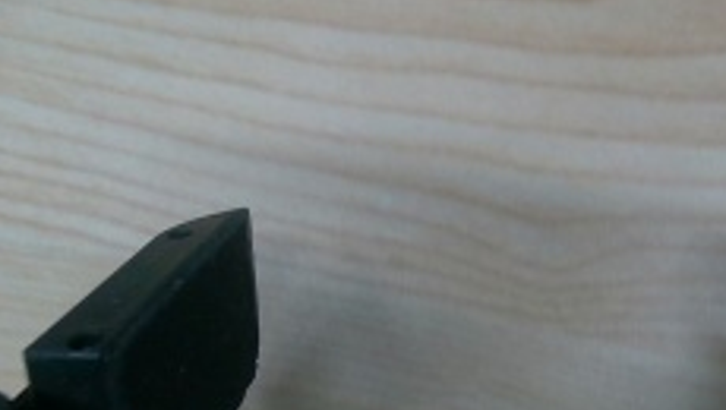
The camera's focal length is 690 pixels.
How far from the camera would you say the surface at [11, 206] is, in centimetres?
13.5 cm
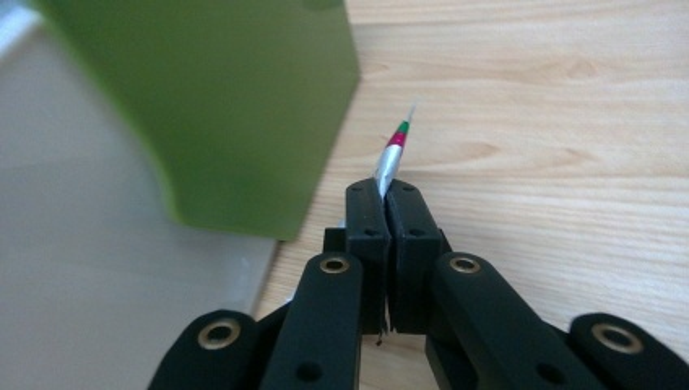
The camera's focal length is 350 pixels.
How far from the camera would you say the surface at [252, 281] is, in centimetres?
13.9 cm
